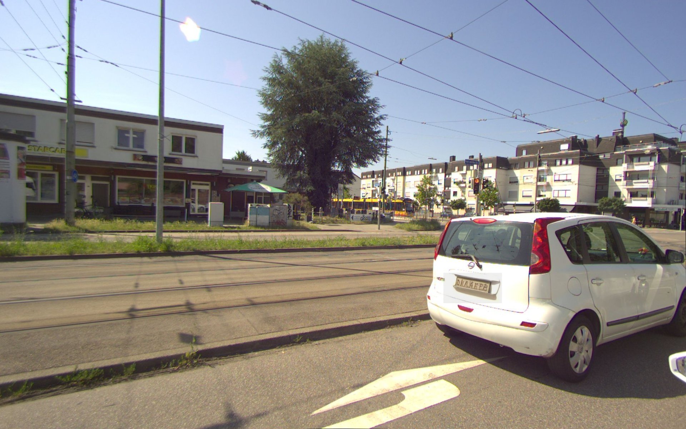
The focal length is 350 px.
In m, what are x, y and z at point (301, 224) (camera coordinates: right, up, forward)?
(-2.99, -0.46, 23.51)

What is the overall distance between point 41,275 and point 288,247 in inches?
238

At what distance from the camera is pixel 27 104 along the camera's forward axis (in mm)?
20939

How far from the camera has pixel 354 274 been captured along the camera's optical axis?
25.5 feet

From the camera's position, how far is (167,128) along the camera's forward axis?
2481cm

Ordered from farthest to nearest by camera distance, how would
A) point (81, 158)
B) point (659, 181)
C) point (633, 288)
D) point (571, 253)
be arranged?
point (659, 181) > point (81, 158) > point (633, 288) > point (571, 253)

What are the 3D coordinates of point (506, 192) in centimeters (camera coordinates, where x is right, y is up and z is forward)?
(3337, 491, 7314)

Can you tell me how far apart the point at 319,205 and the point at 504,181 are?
53477mm

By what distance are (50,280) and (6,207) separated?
13700 mm

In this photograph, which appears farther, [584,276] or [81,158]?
[81,158]

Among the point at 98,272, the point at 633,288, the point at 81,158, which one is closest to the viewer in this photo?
the point at 633,288

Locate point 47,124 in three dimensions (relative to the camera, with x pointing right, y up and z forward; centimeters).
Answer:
(-1822, 543, 2148)

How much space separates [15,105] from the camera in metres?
20.7

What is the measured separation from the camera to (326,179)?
3808cm

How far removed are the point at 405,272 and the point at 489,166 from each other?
71.2 metres

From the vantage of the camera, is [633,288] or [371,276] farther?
[371,276]

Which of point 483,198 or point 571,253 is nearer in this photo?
point 571,253

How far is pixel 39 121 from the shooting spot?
2129cm

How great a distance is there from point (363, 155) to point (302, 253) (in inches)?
1123

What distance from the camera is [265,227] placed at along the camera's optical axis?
21.6 m

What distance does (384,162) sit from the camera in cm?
4544

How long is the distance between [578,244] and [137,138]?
33.4m

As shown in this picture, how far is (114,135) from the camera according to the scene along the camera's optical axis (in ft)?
76.9
